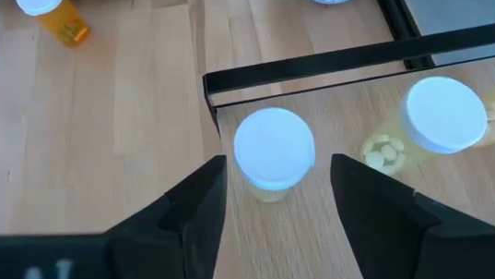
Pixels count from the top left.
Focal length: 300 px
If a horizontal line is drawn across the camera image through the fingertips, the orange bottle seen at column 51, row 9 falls above it.
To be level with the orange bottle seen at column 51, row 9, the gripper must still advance 23.7 cm.
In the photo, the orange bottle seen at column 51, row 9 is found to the left of the gripper.
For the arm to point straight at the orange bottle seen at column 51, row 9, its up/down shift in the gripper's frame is 5.3 cm up.
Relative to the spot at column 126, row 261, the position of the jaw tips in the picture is higher.
